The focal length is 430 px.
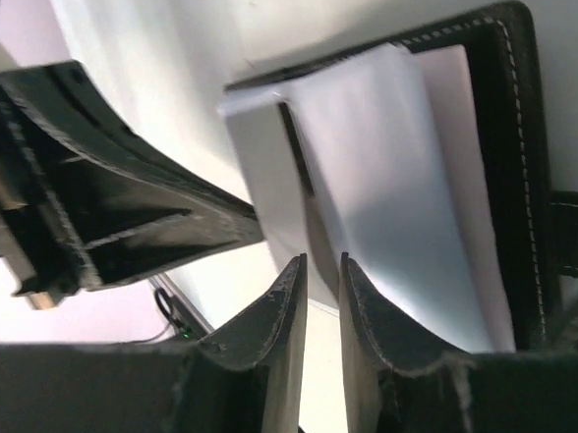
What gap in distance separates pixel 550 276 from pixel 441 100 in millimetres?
50

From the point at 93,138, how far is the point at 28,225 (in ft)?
0.154

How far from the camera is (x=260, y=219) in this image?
0.194 m

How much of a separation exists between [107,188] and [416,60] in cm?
14.9

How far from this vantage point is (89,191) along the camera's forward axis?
200 millimetres

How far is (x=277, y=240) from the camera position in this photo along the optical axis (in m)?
0.186

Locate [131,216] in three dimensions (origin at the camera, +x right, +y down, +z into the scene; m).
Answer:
(-0.073, 0.000, 0.204)

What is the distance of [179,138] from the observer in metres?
0.327

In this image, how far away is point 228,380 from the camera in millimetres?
42

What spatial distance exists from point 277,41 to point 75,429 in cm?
16.1

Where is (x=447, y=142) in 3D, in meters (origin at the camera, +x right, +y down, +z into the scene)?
(0.040, -0.019, 0.104)

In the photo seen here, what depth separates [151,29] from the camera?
291mm

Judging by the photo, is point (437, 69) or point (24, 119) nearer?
point (437, 69)

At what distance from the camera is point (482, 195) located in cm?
10.1

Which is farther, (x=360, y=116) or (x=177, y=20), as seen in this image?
(x=177, y=20)

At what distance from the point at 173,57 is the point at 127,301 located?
2.071 feet

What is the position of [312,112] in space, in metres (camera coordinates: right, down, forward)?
(0.007, -0.032, 0.129)

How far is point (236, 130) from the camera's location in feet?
0.587

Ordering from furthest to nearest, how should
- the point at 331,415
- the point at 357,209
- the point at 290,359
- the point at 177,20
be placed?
the point at 331,415 → the point at 177,20 → the point at 357,209 → the point at 290,359

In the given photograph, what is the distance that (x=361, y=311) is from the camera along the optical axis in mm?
92

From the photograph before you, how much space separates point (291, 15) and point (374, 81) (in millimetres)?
62

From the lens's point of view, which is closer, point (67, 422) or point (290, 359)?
point (67, 422)

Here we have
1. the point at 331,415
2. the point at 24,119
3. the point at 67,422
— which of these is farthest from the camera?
the point at 331,415
